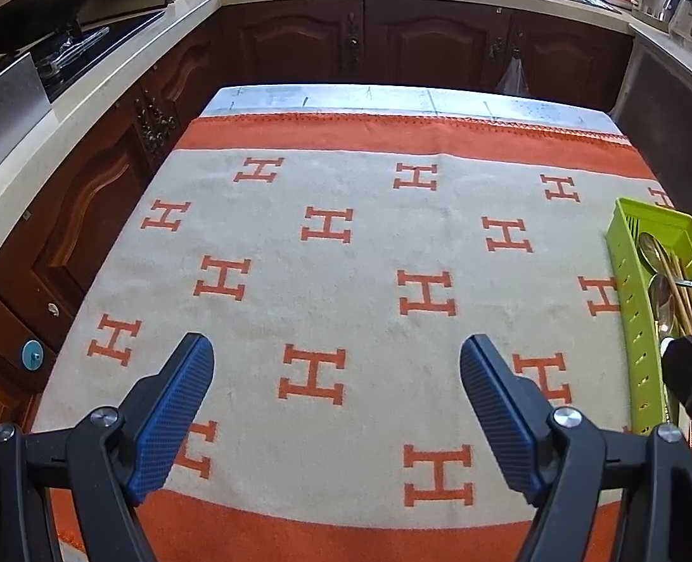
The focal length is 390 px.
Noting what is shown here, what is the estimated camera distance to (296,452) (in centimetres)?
24.6

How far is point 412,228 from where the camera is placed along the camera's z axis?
1.194 ft

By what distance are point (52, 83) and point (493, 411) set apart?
0.676m

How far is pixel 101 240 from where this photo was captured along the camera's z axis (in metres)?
0.487

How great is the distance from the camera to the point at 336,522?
21.6 cm

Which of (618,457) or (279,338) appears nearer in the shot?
(618,457)

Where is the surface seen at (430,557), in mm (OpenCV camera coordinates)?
(54, 179, 198)

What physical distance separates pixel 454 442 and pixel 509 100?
0.514 m

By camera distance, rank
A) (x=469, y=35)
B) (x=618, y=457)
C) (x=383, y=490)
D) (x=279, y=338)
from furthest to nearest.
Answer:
(x=469, y=35), (x=279, y=338), (x=383, y=490), (x=618, y=457)

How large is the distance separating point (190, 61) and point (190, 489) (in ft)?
2.584

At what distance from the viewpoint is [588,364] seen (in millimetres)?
272

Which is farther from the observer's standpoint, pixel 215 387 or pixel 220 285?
pixel 220 285

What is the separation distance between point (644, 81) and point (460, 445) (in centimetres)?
101.6

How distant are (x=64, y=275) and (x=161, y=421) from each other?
46.4 centimetres

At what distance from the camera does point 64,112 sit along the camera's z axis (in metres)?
0.360

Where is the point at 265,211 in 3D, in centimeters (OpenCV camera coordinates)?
(-8.1, -6.9, 38.1)

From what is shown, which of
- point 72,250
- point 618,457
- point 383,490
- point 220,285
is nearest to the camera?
point 618,457

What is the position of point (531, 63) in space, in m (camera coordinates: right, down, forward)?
(0.495, -0.552, 0.818)

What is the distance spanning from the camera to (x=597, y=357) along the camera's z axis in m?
0.275

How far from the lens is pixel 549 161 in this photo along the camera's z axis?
428 mm

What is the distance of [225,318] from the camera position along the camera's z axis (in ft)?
1.013

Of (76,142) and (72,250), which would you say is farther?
(72,250)

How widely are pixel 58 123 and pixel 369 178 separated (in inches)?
15.13
